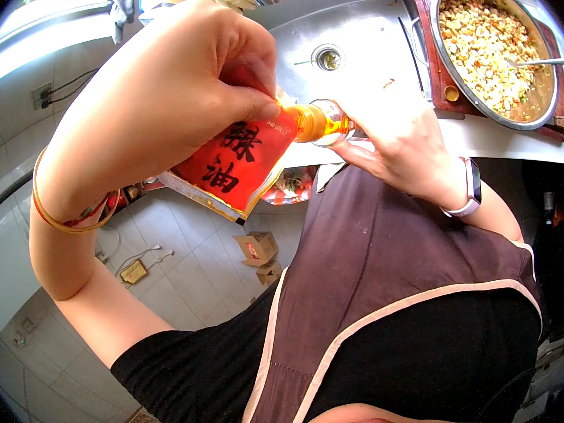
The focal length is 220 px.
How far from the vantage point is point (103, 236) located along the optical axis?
0.924 m

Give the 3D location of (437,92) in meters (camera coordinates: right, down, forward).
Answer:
(0.286, -0.215, 0.276)

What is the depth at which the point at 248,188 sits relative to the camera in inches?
5.72

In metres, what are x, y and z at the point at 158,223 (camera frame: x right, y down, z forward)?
(-0.834, 0.081, 1.297)

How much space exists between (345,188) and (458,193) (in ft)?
0.614

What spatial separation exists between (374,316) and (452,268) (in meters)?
0.085

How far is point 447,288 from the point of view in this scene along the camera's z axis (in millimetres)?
139

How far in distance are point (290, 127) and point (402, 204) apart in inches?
6.34

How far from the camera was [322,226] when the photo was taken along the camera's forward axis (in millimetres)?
286

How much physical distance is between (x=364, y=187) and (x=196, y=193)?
0.820 ft

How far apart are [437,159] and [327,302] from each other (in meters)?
0.163

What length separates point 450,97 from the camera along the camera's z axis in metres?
0.260

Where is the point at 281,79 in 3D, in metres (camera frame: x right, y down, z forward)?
(0.002, -0.441, 0.628)

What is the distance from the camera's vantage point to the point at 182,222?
1491mm

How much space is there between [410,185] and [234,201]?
0.144m

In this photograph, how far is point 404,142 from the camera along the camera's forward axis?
0.132 m

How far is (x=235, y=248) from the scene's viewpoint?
1896mm

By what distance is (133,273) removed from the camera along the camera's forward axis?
3.572 feet
